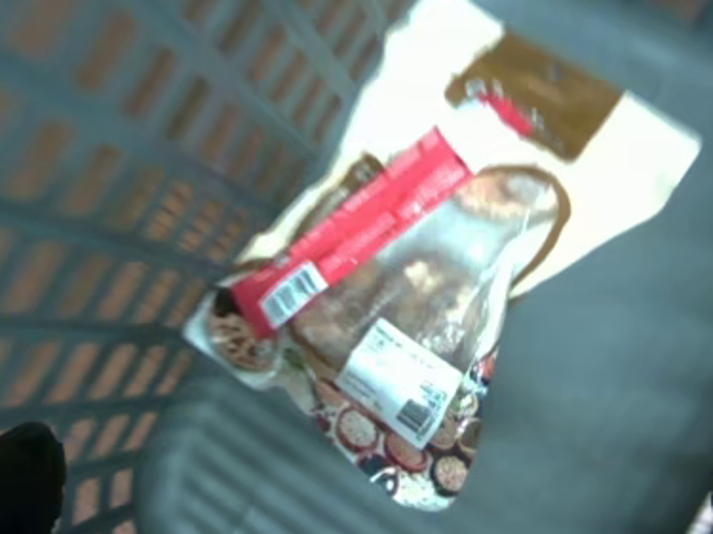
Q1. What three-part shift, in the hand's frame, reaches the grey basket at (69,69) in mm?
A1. Left: 83 mm, up: 41 mm, forward: 99 mm

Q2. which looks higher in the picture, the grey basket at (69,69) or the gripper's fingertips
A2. The grey basket at (69,69)

